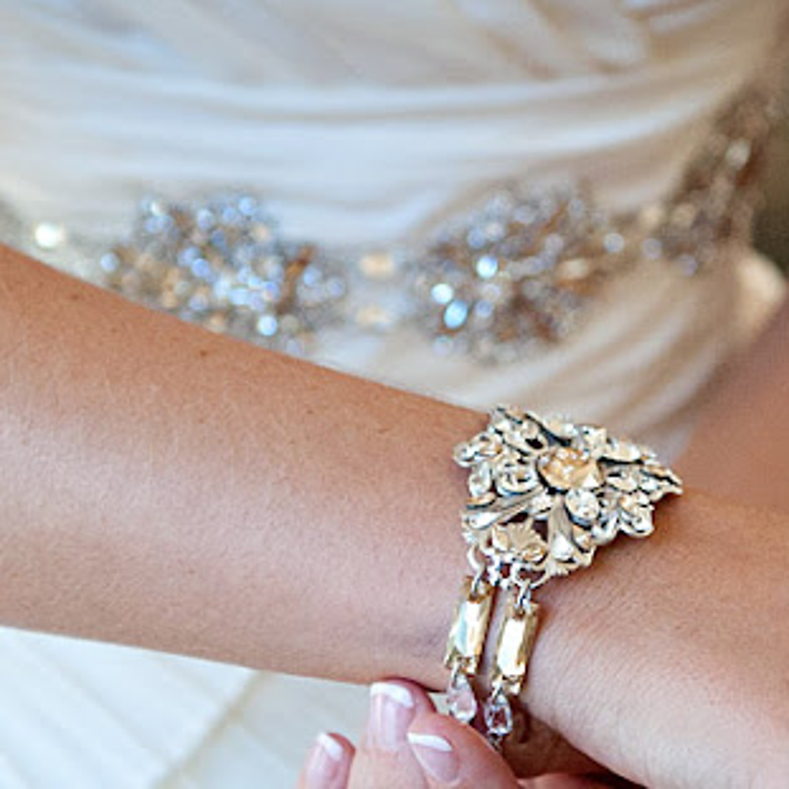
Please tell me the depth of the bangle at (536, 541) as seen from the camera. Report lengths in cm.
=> About 46.7 centimetres.
